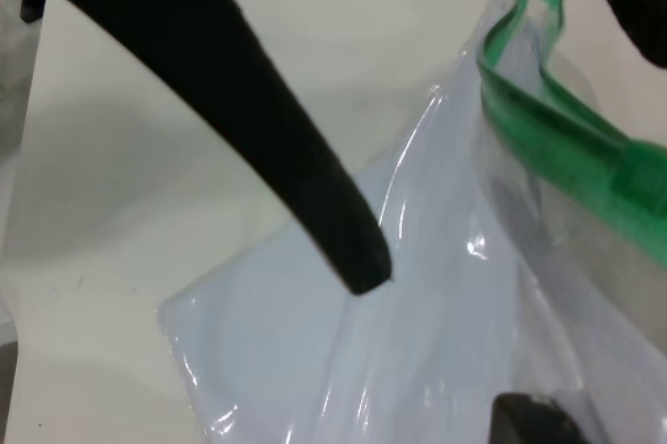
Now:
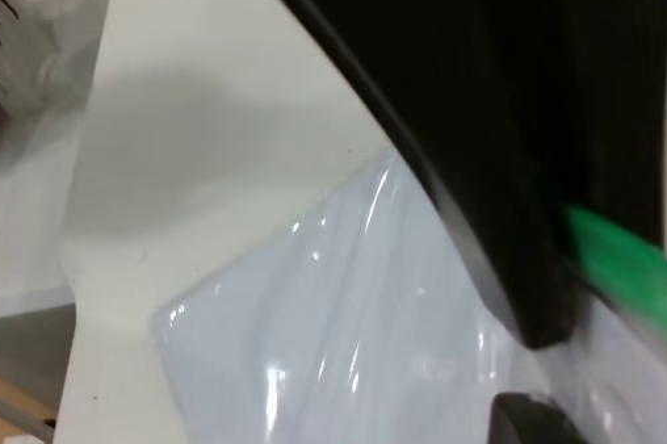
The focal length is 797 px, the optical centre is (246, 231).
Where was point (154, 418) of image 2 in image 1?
[95, 438]
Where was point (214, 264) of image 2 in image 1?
[147, 285]
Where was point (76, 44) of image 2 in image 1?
[19, 81]
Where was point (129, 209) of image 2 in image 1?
[65, 238]
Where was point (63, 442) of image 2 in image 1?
out of view
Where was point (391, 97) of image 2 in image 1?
moved
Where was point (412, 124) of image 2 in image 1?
moved
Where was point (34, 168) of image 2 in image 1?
out of view
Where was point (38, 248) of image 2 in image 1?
out of view
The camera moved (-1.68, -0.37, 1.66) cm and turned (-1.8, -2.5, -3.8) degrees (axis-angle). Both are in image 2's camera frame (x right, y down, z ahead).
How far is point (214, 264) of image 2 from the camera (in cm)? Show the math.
Same point in image 1: (147, 285)
Lens distortion: small
With the camera's turn undone = (147, 285) rotated by (1.8, 2.5, 3.8) degrees = (180, 254)
Shift in x = 180 - 214 = -34 px
Pixels from centre = 180 - 246 = -66 px
Depth = (focal length × move right - pixels from centre × move ahead) / shift = (797 × (-1.68) - (-66) × 1.66) / (-34) = (-1338.96 - (-109.56)) / (-34) = -1229.4 / (-34) = 36.2 cm
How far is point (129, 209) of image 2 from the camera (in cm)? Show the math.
Same point in image 1: (65, 238)
Lens distortion: small
With the camera's turn undone = (65, 238) rotated by (1.8, 2.5, 3.8) degrees = (102, 202)
Shift in x = 102 - 129 = -27 px
Pixels from centre = 102 - 246 = -144 px
Depth = (focal length × move right - pixels from centre × move ahead) / shift = (797 × (-1.68) - (-144) × 1.66) / (-27) = (-1338.96 - (-239.04)) / (-27) = -1099.92 / (-27) = 40.7 cm
